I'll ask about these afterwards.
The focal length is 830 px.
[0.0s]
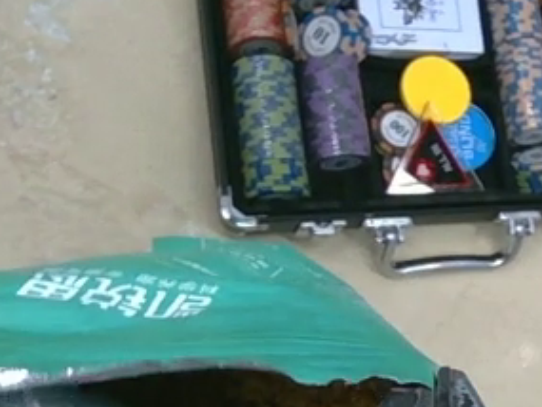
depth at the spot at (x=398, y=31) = 57.3 centimetres
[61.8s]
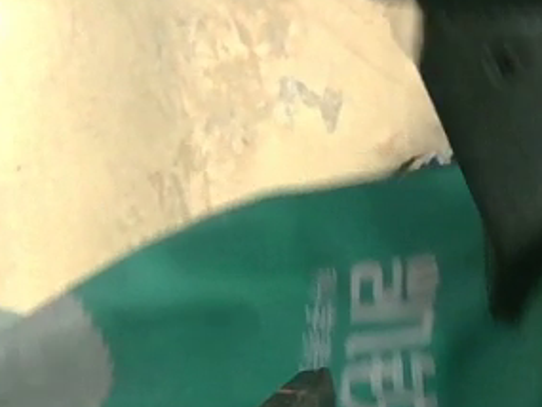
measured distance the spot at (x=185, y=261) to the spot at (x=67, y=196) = 27.4 centimetres
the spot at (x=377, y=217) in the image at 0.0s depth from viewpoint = 52.3 centimetres
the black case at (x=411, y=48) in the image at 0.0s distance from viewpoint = 57.4 centimetres
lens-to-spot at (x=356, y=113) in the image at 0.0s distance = 53.1 centimetres
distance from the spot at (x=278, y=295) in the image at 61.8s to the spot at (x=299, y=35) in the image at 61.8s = 41.6 centimetres
